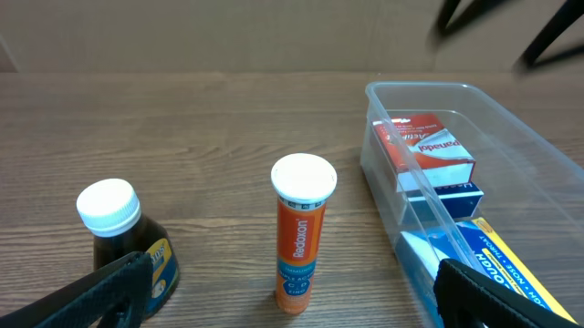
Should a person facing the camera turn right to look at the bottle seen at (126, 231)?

yes

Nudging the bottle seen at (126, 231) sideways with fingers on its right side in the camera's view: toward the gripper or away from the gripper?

away from the gripper

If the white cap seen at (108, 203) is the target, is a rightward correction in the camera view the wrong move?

yes

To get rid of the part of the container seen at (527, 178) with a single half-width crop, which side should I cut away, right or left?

right

